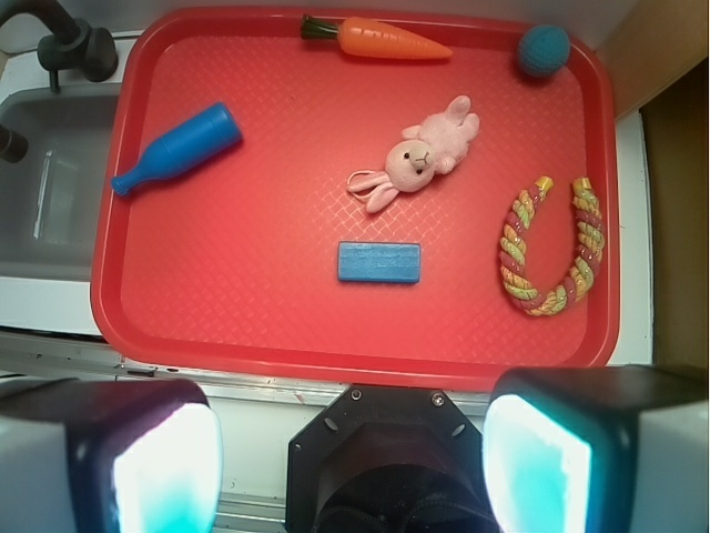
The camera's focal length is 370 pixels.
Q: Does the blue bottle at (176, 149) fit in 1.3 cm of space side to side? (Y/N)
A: N.
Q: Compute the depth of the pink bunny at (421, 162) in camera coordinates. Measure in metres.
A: 0.263 m.
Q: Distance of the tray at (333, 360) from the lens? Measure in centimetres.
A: 28.6 cm.
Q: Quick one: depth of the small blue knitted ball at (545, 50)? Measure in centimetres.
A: 27.7 cm.
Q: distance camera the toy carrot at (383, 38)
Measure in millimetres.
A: 293 mm.
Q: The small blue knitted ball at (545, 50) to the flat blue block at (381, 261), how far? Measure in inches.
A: 8.5 in.
